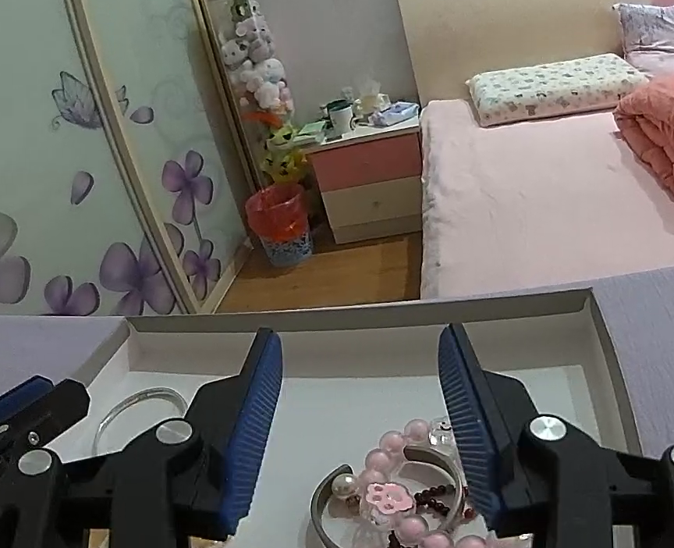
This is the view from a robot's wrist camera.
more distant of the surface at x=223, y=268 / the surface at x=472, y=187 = The surface at x=223, y=268.
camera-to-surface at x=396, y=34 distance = 1.843 meters.
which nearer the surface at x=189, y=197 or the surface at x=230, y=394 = The surface at x=230, y=394.
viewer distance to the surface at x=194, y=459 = 0.080 meters.
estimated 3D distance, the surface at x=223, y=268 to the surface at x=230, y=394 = 1.920 meters.
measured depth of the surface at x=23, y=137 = 1.032 meters.
